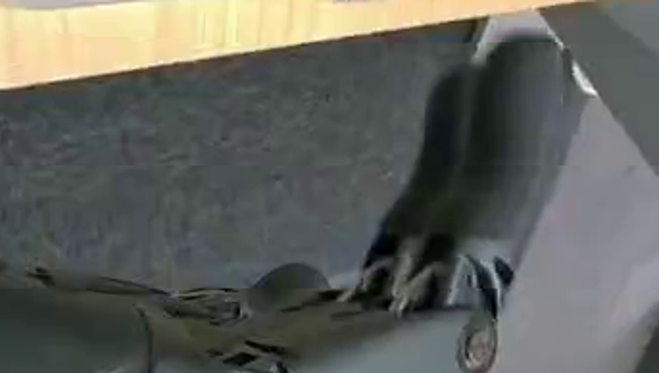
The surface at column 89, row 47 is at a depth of 29 centimeters.
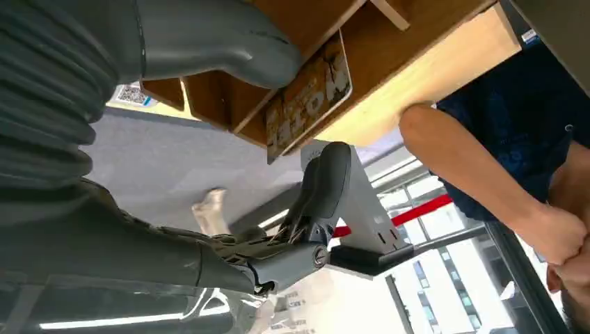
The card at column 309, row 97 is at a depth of 13 centimeters.
